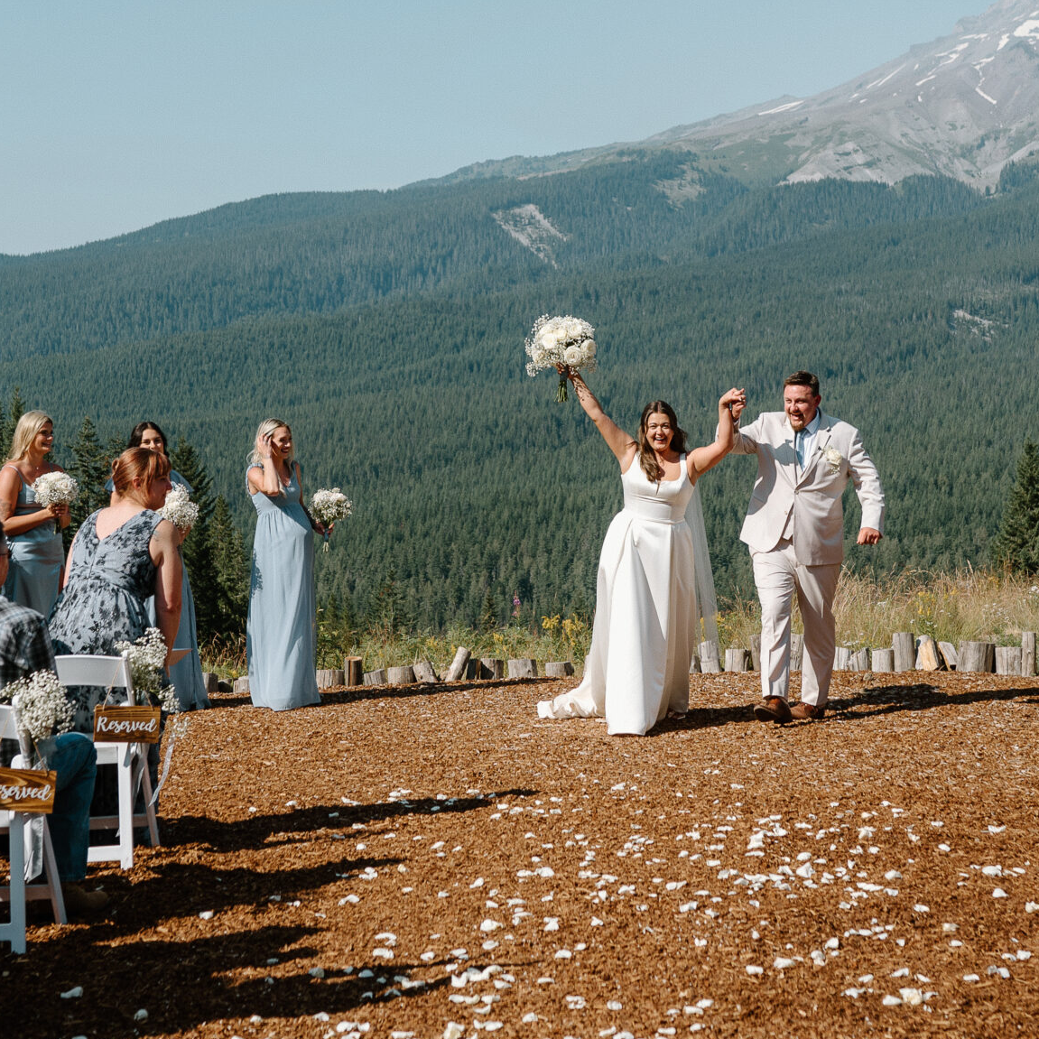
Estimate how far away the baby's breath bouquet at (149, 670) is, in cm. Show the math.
Edge pixels: (147, 627), (172, 713)
Actual size ≈ 38.4 cm
Size in pixels = √((172 − 147)² + (713 − 627)²) = 90 px
Focal length ≈ 1680 px
Depth = focal length × actual size / size in pixels = 1680 × 38.4 / 90 = 716.8 cm
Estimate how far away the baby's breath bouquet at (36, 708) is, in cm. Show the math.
Edge pixels: (10, 683), (46, 759)
Actual size ≈ 28.8 cm
Size in pixels = √((46 − 10)² + (759 − 683)²) = 84 px
Depth = focal length × actual size / size in pixels = 1680 × 28.8 / 84 = 576.0 cm
